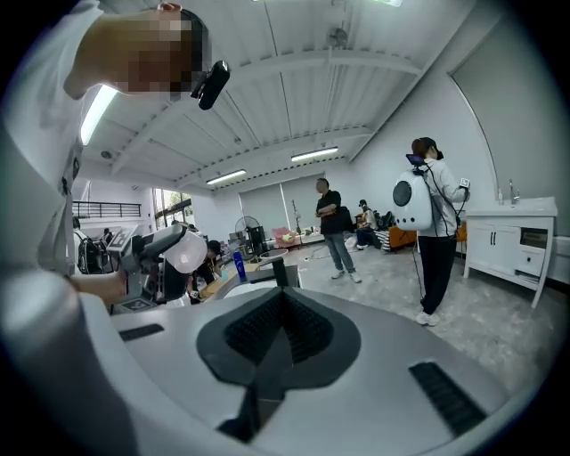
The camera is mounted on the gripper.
> Which is the far one, pixel (354, 123) or pixel (358, 227)?
pixel (358, 227)
> Is pixel (244, 244) more remote from the camera than pixel (281, 149)? (yes/no)
yes
> Work out how far pixel (173, 210) is from the camera's viewpoint. In feet, please. Digits only.
17.4
> Which of pixel (204, 123) and pixel (237, 138) is at the greater distance from the camera?
pixel (237, 138)
